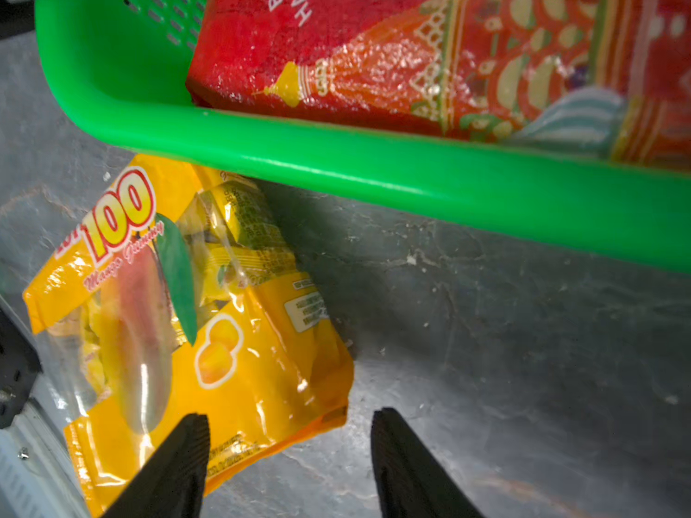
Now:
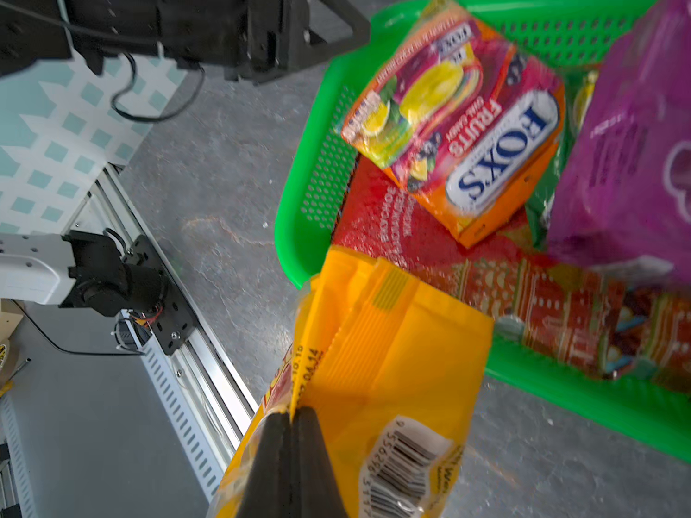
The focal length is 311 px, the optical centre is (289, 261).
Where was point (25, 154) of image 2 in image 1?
out of view
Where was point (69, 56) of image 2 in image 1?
moved
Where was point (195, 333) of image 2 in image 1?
[39, 381]
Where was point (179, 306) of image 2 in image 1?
[5, 345]
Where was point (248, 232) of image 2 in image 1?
[84, 196]
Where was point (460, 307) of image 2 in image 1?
moved
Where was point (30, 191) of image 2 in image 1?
out of view
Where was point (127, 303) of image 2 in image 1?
out of view
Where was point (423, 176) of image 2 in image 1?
out of view
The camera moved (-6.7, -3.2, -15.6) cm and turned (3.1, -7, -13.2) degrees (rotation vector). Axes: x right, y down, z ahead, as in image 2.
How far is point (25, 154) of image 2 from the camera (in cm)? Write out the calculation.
In image 1: out of view, so can't triangulate
Estimated depth ≈ 54.9 cm
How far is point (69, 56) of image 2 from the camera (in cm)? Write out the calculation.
In image 1: it moved, so can't triangulate
Estimated depth ≈ 20.0 cm
